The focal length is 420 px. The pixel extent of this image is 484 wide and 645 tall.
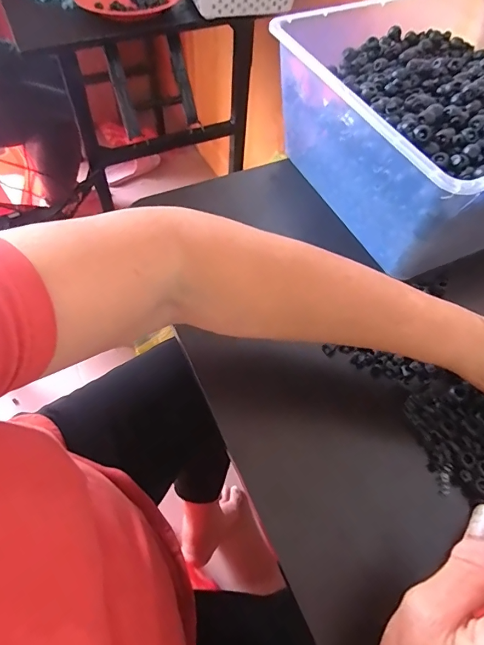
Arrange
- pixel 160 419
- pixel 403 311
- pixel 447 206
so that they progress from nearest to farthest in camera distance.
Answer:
pixel 403 311, pixel 447 206, pixel 160 419

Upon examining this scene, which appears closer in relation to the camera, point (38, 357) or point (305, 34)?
point (38, 357)

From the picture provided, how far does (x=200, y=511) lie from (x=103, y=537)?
0.634 metres

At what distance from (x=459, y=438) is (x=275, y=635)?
30.2 cm

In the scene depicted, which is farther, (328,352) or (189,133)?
(189,133)

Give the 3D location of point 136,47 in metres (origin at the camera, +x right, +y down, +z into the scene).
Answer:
(-0.332, -0.862, 1.291)

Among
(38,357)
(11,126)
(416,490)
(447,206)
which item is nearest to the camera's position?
(38,357)

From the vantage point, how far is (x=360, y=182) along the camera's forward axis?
41.3cm

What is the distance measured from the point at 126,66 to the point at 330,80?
1.192 meters

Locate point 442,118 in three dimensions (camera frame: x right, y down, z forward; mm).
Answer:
(180, -184, 377)

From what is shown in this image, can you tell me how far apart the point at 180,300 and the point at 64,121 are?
1.045 metres

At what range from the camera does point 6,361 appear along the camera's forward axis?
0.193 m

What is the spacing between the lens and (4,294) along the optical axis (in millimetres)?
189

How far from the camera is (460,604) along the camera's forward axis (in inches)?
7.88

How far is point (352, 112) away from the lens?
39.1 cm

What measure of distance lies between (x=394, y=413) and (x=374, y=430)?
27 mm

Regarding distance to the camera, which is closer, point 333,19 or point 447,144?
point 447,144

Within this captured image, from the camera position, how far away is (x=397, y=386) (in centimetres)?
37.8

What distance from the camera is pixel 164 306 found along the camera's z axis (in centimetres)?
28.5

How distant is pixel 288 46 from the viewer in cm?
44.6

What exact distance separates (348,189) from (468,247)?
0.458ft

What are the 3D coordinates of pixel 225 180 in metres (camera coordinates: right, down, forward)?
(-0.021, -0.180, 0.526)

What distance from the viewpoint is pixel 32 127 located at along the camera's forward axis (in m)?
1.097
